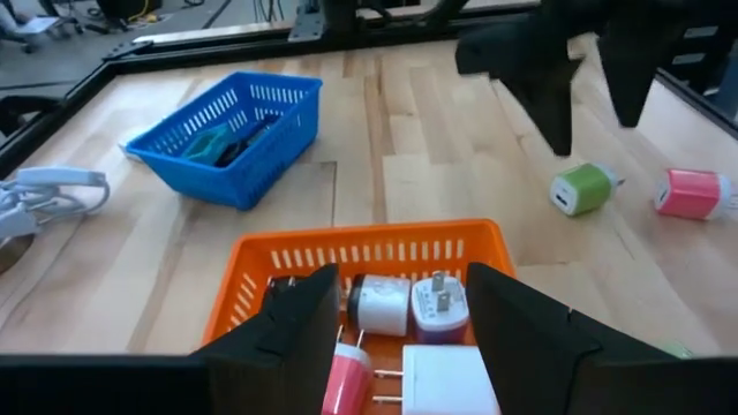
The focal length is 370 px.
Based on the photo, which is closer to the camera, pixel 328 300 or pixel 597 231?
pixel 328 300

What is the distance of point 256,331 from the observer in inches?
2.57

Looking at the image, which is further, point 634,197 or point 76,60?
point 76,60

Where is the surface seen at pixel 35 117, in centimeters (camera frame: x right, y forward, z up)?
(-41.3, 45.3, 11.5)

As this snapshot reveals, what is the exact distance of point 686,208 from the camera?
10.27 inches

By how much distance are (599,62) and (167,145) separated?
0.50m

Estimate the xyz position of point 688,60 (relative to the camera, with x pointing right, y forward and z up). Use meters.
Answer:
(0.492, 0.574, 0.234)

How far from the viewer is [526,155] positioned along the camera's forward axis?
13.38 inches

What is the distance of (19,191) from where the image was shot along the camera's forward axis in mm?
312

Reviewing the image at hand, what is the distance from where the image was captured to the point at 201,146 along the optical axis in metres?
0.36

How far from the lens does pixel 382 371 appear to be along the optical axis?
20.1 centimetres

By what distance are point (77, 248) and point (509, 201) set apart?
0.36m

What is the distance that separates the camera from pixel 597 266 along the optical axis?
247 millimetres

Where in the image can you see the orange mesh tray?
[260,259]

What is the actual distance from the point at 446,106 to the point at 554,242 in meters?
0.21

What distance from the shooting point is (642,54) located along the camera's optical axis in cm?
26.5

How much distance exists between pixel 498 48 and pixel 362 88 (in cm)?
27.4

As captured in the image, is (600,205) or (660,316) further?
(600,205)
